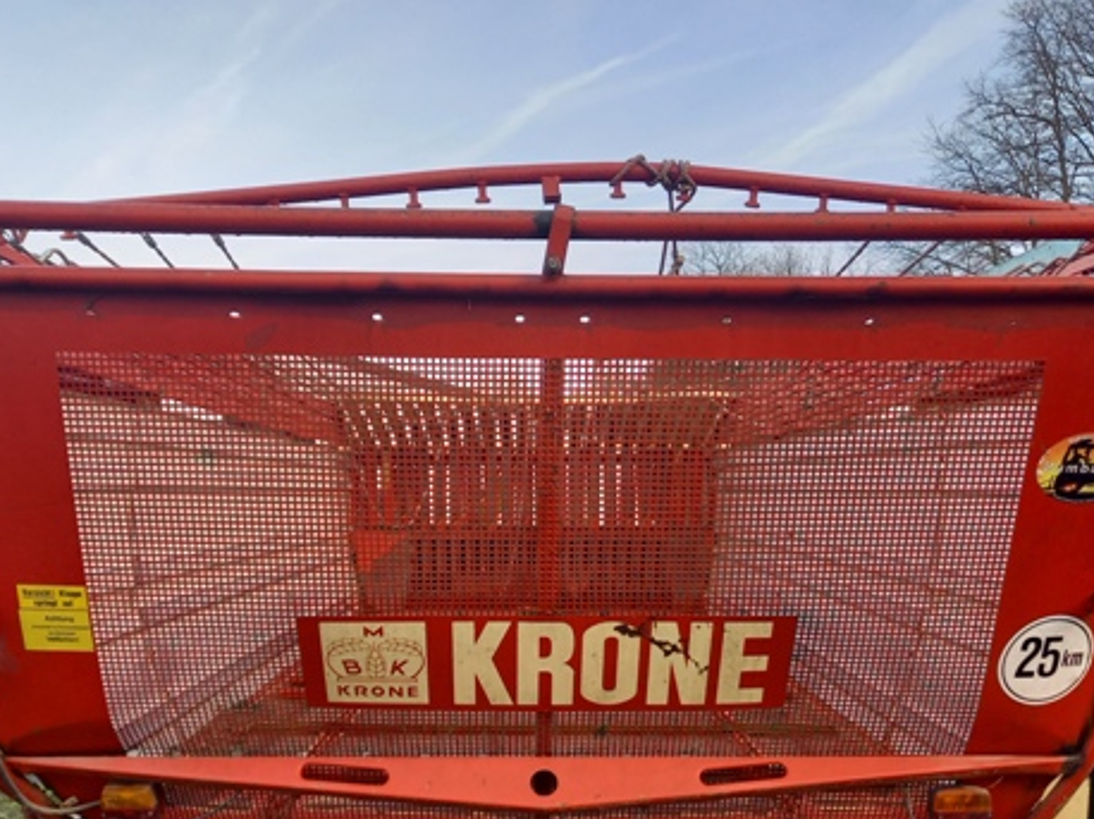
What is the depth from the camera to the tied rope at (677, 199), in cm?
220.0
